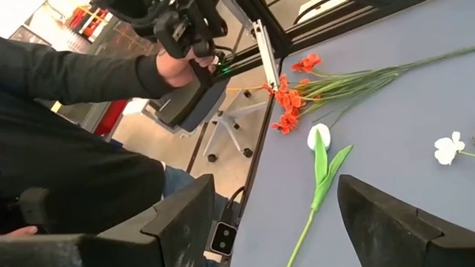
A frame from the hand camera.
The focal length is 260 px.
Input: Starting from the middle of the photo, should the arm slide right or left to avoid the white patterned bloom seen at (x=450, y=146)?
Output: Left
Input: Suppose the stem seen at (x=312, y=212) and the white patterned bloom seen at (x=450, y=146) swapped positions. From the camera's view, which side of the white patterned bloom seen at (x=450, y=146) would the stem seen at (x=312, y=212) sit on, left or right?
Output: Right
